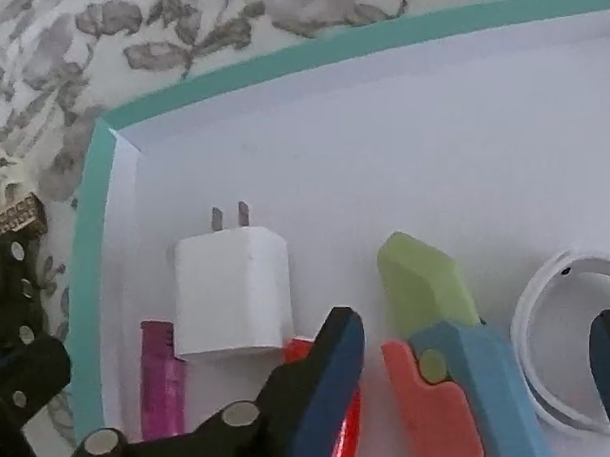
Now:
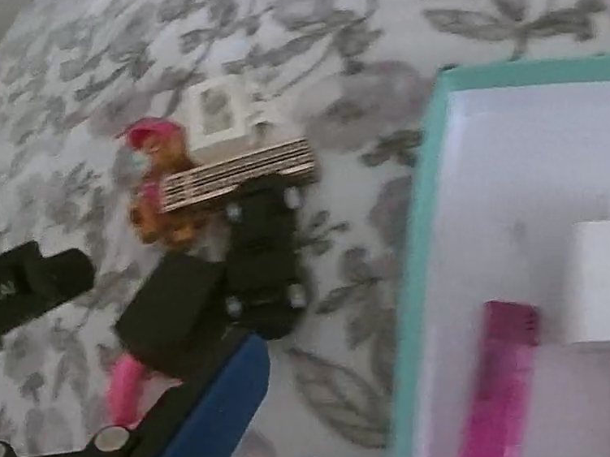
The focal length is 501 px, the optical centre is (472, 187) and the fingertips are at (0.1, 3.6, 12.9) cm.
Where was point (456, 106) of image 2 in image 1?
[123, 142]
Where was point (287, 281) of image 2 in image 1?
[20, 324]
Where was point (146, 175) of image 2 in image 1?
out of view
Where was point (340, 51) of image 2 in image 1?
[60, 105]
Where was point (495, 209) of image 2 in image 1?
[162, 232]
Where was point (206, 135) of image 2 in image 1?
out of view
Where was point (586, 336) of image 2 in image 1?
[184, 349]
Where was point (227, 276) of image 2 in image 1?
out of view
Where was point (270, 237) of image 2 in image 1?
[8, 288]
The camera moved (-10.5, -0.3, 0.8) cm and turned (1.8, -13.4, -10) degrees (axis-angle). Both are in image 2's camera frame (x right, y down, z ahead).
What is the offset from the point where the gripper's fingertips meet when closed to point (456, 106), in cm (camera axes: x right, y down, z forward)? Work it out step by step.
Match in image 1: (123, 142)
Lens distortion: too large to triangulate
Depth by eye ≈ 22.3 cm
Right of the camera = (x − centre x) × depth ÷ focal length = (456 − 472) × 22.3 ÷ 501 = -0.7 cm
Down from the camera = (y − centre y) × depth ÷ focal length = (106 − 187) × 22.3 ÷ 501 = -3.6 cm
Offset = (right, down, depth) − fingertips = (-0.7, -3.6, 22.3) − (0.1, 3.6, 12.9) = (-0.8, -7.2, 9.4) cm
Between the fingers? no
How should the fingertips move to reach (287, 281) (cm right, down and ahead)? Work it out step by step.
Match in image 1: (20, 324)
Lens distortion: too large to triangulate
Depth by eye ≈ 19.2 cm
Right of the camera ≈ -7.5 cm
Down from the camera ≈ 3.8 cm
Offset = (right, down, depth) − fingertips = (-7.5, 3.8, 19.2) − (0.1, 3.6, 12.9) = (-7.6, 0.2, 6.3) cm
Between the fingers? no
